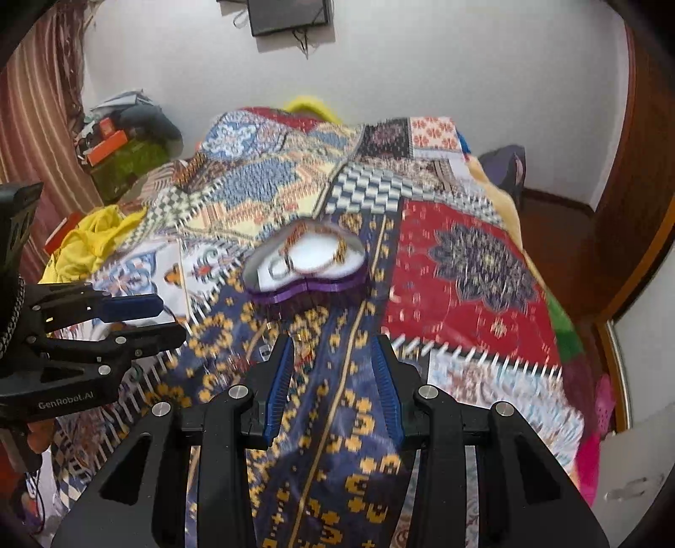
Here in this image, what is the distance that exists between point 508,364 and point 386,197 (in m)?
0.234

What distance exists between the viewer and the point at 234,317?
0.203 metres

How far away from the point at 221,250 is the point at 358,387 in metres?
0.206

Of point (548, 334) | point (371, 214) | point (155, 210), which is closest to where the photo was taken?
point (548, 334)

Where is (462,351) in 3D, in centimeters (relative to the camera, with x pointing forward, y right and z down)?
(15.0, 8.8, 4.8)

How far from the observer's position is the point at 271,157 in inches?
15.21

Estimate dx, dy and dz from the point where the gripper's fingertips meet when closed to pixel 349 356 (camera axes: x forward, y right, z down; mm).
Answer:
(35, 12, 14)

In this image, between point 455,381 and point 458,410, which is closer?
point 458,410

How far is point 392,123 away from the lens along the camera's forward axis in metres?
0.635

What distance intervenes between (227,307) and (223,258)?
0.074 m

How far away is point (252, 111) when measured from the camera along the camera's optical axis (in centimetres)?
61.7

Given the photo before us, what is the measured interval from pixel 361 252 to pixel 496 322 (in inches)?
4.69

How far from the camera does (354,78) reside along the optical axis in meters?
1.035

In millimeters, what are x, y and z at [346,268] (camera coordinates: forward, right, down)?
(193, 13, -8)

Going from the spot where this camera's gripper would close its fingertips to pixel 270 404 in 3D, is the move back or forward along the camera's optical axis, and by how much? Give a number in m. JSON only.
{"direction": "back", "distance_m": 0.056}

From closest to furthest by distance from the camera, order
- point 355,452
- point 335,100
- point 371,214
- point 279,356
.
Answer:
1. point 279,356
2. point 355,452
3. point 371,214
4. point 335,100

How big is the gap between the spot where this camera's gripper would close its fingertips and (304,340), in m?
0.056

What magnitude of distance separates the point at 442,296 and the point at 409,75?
133.2 cm

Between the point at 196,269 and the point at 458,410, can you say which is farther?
the point at 196,269

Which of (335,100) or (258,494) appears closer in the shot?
(258,494)

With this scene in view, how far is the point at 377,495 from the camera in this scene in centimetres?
10.0

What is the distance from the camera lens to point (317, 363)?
0.167 m

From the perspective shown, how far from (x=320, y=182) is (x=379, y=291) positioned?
184mm

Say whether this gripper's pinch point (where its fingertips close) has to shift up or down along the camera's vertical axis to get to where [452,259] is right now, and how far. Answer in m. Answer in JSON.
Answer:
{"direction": "up", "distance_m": 0.054}

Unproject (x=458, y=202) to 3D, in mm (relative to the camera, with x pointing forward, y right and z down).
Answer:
(352, 198, -117)

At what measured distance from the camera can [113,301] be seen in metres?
0.138

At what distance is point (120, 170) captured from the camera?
3.562ft
